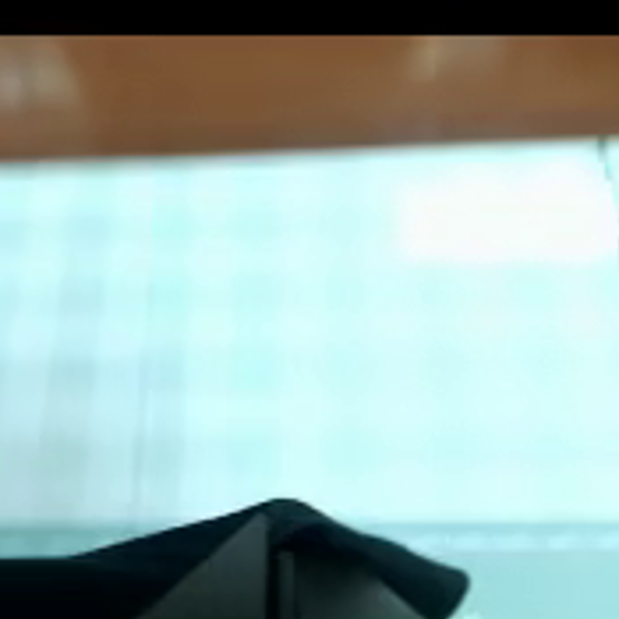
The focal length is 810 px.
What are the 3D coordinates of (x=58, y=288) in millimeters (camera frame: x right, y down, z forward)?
(-225, -19, 720)

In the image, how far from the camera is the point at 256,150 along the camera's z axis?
0.793m

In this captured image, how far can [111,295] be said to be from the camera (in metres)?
0.718

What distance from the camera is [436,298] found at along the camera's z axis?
710 millimetres

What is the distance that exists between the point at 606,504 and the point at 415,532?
0.147 metres

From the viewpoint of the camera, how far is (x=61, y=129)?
0.811m

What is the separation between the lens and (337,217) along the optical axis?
0.757 m

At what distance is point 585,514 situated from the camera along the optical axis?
61.5 centimetres

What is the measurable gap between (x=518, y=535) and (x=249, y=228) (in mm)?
356

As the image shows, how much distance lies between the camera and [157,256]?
2.429 ft

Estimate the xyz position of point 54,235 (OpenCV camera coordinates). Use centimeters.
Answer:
(-23.7, -6.9, 75.3)

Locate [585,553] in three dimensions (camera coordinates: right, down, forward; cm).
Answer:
(20.5, 18.1, 60.0)

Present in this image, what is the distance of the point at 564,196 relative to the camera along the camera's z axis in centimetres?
75.7

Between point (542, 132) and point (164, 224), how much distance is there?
0.367 metres

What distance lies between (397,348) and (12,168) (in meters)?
0.415

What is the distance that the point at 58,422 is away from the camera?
65.3 centimetres

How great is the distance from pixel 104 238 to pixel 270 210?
0.513 feet

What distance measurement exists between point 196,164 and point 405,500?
377 millimetres
